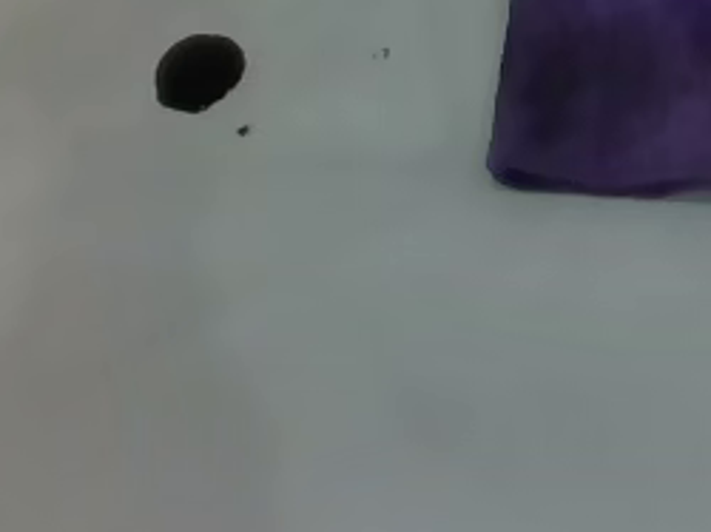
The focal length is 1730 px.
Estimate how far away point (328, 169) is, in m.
0.58
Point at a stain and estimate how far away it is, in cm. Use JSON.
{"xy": [206, 64], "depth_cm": 61.2}
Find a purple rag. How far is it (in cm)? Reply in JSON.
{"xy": [666, 35], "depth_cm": 58.7}
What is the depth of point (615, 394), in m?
0.53
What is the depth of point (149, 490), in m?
0.53
